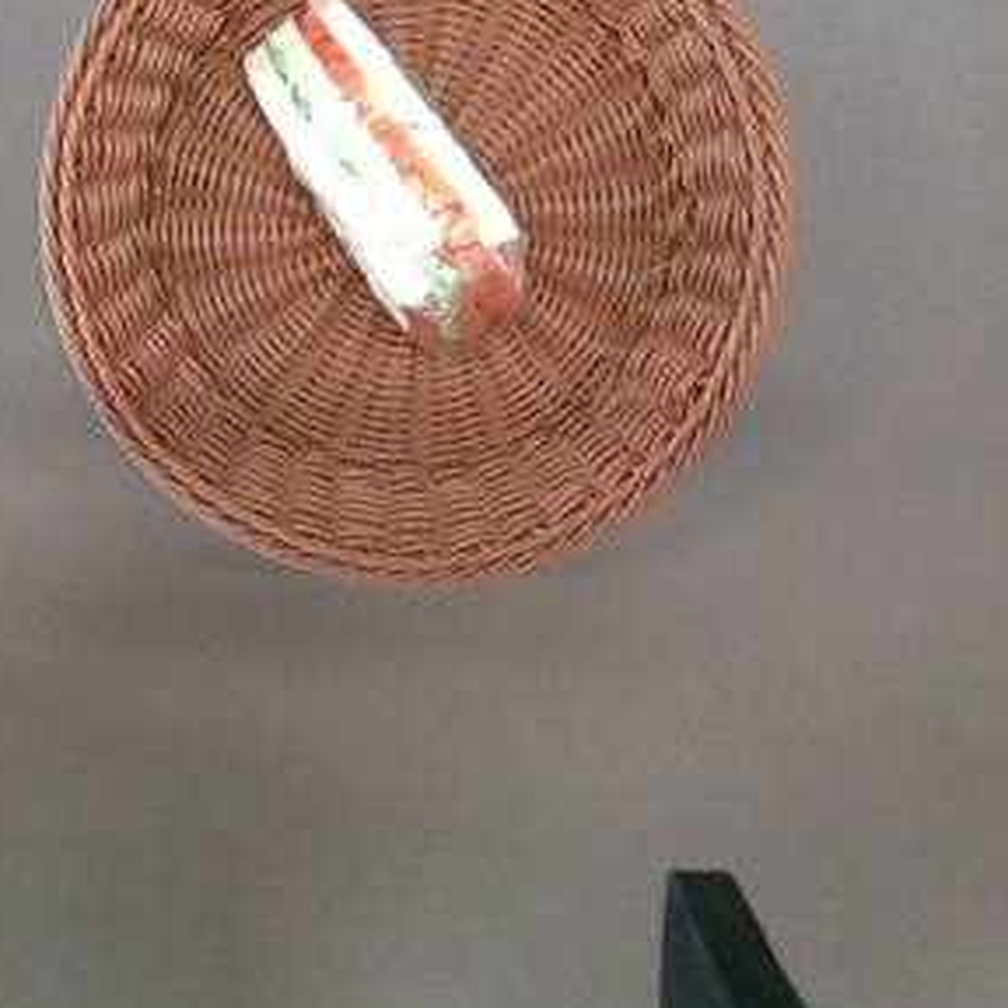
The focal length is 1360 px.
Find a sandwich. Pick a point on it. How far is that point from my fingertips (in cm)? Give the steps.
Where the fingertips would meet: pixel (276, 890), depth ≈ 16.3 cm
Sandwich: pixel (383, 173), depth ≈ 47.8 cm
Forward = object depth - fingertip depth = 47.8 - 16.3 = 31.5 cm
Right of the fingertips ≈ 1.4 cm
Down from the fingertips ≈ -15.2 cm
Distance = sqrt(forward^2 + right^2 + down^2) = sqrt(31.5^2 + 1.4^2 + (-15.2)^2) = 35.0 cm
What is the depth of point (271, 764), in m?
0.647
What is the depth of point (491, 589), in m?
0.623
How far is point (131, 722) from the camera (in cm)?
64.3
